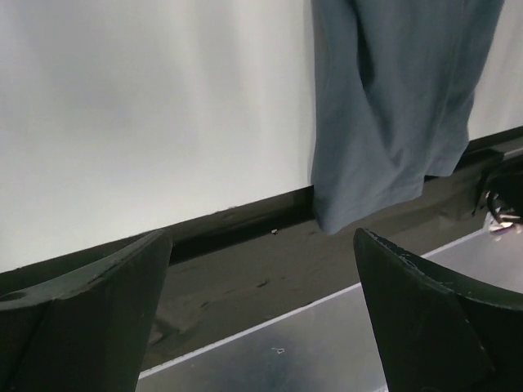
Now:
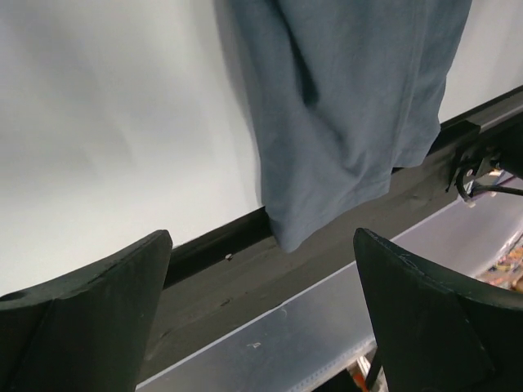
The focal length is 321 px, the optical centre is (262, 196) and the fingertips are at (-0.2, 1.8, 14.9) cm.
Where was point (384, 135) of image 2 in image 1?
[420, 134]
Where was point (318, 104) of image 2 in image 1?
[372, 86]
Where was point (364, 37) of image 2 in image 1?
[412, 34]
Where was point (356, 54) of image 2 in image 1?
[406, 45]
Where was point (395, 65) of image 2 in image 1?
[435, 66]
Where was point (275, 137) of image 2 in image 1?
[335, 108]
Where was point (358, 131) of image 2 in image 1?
[401, 120]
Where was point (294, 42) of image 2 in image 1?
[359, 21]
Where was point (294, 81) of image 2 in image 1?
[356, 58]
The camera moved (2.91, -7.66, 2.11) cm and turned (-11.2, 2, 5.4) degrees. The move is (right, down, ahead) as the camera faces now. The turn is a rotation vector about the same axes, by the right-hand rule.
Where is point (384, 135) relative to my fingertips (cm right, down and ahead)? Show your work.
Same point in image 1: (420, 134)
Lens distortion: small
With the camera's turn undone = (420, 134) rotated by (11.2, -2, -5.4) degrees = (406, 52)
Shift in y = 52 - 135 = -83 px
Pixels from centre = 52 - 196 = -144 px
Depth = (focal length * move down - pixels from centre * move ahead) / shift = (321 * (-7.66) - (-144) * 2.11) / (-83) = (-2458.86 - (-303.84)) / (-83) = -2155.02 / (-83) = 26.0 cm
Right of the camera = (x - centre x) * depth / focal length = (384 - 262) * 26.0 / 321 = 9.9 cm
Down from the camera = (y - centre y) * depth / focal length = (135 - 196) * 26.0 / 321 = -4.9 cm
Offset = (right, down, depth) - fingertips = (9.9, -4.9, 26.0) - (-0.2, 1.8, 14.9) = (10.1, -6.7, 11.1) cm
If I closed now, would that point be between the fingertips? no
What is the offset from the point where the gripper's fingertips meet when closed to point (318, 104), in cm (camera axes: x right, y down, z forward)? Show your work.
Same point in image 1: (372, 86)
Lens distortion: small
With the camera's turn undone = (372, 86) rotated by (11.2, -2, -5.4) degrees = (355, 1)
Shift in y = 1 - 104 = -103 px
Pixels from centre = 1 - 196 = -195 px
Depth = (focal length * move down - pixels from centre * move ahead) / shift = (321 * (-7.66) - (-195) * 2.11) / (-103) = (-2458.86 - (-411.45)) / (-103) = -2047.41 / (-103) = 19.9 cm
Right of the camera = (x - centre x) * depth / focal length = (318 - 262) * 19.9 / 321 = 3.5 cm
Down from the camera = (y - centre y) * depth / focal length = (104 - 196) * 19.9 / 321 = -5.7 cm
Offset = (right, down, depth) - fingertips = (3.5, -5.7, 19.9) - (-0.2, 1.8, 14.9) = (3.7, -7.5, 5.0) cm
If I closed now, would that point be between the fingertips? no
